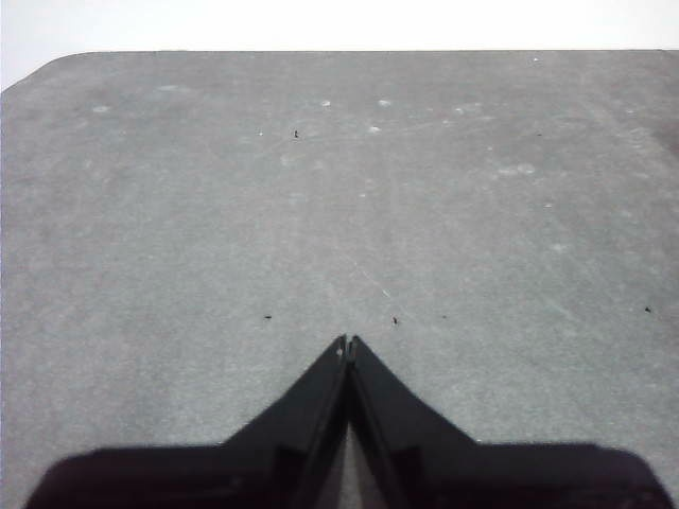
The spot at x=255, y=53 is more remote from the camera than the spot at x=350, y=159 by twenty-three centimetres.
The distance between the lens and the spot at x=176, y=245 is thirty-two centimetres.
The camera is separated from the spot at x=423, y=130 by forty-six centimetres.
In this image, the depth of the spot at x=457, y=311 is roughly twenty-seven centimetres.
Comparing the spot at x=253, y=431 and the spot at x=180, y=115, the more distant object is the spot at x=180, y=115.
